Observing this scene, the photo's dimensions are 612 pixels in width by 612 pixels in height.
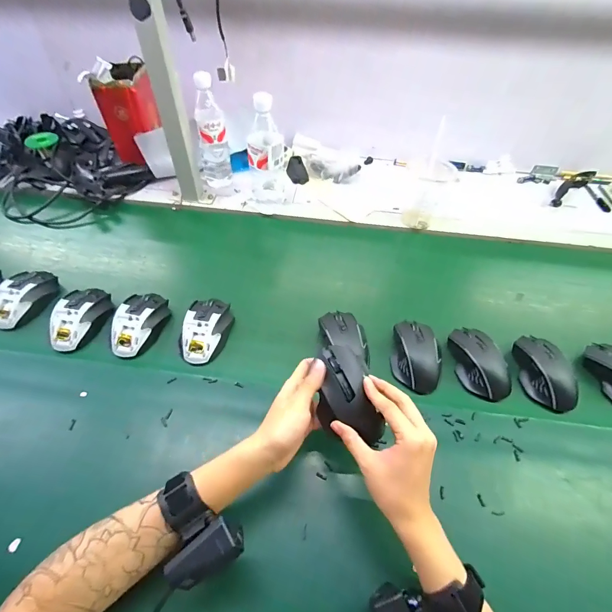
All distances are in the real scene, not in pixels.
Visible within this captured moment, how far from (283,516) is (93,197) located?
0.70 meters

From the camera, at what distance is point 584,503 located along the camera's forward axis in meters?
0.42

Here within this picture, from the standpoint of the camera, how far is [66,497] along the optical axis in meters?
0.42

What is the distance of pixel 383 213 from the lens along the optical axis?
30.84 inches

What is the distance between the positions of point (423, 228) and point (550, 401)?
1.338 feet

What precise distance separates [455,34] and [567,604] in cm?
98.7

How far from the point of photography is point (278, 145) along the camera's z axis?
671mm

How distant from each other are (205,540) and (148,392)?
236 millimetres

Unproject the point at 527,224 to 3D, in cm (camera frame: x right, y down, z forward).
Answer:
(49.3, -18.1, 78.7)

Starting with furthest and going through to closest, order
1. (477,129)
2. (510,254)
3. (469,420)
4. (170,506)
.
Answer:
(477,129) → (510,254) → (469,420) → (170,506)

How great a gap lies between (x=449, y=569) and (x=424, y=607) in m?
0.04

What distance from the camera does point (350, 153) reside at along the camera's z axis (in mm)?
925

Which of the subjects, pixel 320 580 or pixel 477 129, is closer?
pixel 320 580

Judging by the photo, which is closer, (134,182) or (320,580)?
(320,580)

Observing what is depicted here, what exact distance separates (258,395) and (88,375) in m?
0.25

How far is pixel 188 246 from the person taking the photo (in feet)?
2.91

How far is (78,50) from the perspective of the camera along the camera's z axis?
86.1cm

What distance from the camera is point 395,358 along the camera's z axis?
540 mm

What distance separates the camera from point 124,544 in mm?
323

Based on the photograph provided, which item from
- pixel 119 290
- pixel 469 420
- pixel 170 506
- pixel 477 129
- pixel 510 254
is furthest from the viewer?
pixel 477 129

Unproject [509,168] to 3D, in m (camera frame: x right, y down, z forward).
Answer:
(0.511, -0.345, 0.889)

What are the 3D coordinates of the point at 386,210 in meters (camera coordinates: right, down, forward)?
(0.181, -0.217, 0.798)
